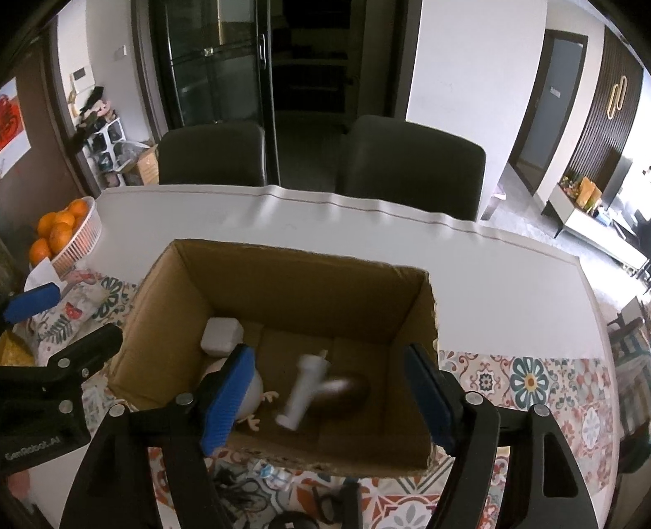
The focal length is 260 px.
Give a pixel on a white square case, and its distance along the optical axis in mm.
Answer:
[220,336], 269 mm

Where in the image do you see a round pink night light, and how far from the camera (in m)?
[255, 396], 0.232 m

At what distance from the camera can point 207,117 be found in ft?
4.336

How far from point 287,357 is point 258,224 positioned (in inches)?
10.19

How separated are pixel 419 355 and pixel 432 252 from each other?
14.13 inches

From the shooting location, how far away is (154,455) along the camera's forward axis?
0.641 feet

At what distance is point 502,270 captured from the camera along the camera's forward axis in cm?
39.4

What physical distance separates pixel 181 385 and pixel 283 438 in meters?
0.127

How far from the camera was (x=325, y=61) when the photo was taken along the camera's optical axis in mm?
2190

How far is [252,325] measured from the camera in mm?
305

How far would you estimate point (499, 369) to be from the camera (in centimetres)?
27.8

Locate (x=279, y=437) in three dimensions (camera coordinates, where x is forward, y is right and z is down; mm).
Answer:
(229, -51, 188)

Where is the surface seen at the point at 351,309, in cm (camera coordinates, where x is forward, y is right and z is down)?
(24.5, 2.5, 4.4)

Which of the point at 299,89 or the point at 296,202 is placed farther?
the point at 299,89

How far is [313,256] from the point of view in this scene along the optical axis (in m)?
0.203

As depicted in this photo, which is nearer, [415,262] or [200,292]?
[200,292]

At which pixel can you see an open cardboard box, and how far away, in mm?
(300, 255), 203 mm

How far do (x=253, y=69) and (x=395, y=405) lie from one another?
1542mm

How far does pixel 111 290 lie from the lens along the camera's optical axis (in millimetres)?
350

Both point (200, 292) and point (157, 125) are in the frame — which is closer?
point (200, 292)
